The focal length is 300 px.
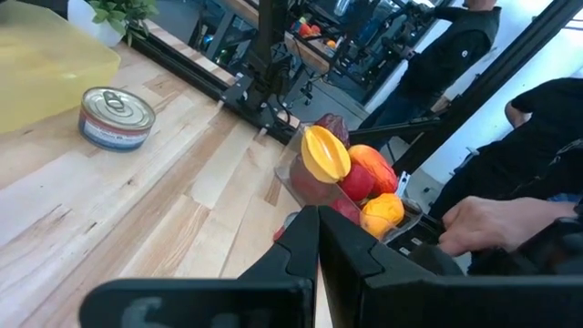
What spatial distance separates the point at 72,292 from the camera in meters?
0.245

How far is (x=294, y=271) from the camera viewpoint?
60mm

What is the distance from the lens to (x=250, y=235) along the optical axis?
41.0cm

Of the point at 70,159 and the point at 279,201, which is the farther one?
the point at 279,201

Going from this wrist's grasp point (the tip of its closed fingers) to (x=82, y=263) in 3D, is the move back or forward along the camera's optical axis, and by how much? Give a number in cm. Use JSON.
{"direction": "forward", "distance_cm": 15.6}

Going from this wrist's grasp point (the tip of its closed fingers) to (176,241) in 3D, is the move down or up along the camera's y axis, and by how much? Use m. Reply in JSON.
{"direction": "down", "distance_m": 0.067}

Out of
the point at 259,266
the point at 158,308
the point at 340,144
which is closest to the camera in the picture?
the point at 158,308

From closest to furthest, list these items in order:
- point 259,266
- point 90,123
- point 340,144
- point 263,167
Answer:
point 259,266 → point 90,123 → point 340,144 → point 263,167

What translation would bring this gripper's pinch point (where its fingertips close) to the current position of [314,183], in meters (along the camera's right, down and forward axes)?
(0.027, 0.009, 0.398)

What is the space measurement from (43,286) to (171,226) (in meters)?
0.128

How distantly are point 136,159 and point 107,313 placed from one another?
0.403 meters

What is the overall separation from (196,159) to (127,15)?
0.289 m

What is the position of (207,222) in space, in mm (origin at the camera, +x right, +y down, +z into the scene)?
(-112, 73, 383)

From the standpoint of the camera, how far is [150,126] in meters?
0.394

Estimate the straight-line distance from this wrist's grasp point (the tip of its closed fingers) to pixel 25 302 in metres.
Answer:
0.259

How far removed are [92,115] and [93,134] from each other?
0.026 metres

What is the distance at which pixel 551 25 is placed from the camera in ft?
1.731

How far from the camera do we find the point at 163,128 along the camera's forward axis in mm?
472

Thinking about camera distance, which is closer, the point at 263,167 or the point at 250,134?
the point at 263,167

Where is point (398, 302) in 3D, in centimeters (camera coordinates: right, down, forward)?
(1.6, 2.1, 4.6)

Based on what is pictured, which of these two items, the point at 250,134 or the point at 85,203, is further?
the point at 250,134

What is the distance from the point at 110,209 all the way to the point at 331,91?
350.8 centimetres

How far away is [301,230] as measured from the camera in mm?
82

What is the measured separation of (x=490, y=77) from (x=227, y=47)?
86.62 inches

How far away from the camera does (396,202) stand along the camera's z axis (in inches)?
20.05

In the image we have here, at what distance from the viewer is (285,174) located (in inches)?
21.71

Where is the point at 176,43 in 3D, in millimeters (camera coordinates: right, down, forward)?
(-297, -313, 743)
